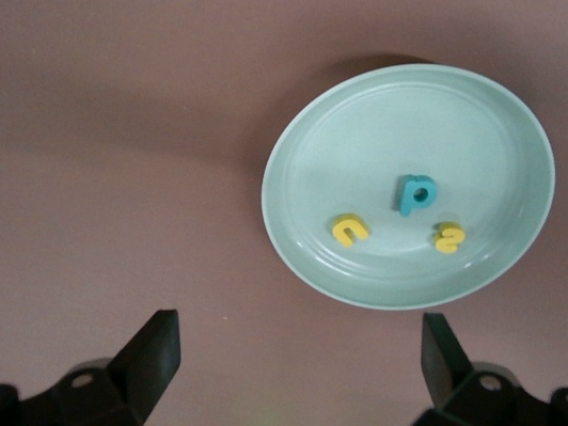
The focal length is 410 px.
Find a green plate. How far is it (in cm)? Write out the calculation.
Location: (446, 124)
Endpoints: (265, 222), (550, 151)
Size in the image = √((550 - 265)² + (222 - 151)²) = 294 px
Real size ≈ 19.5 cm
Distance = focal length · real size / size in the image = 410 · 19.5 / 294 = 27.2 cm
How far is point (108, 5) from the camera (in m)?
0.25
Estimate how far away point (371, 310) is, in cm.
37.1
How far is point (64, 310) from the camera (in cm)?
37.4
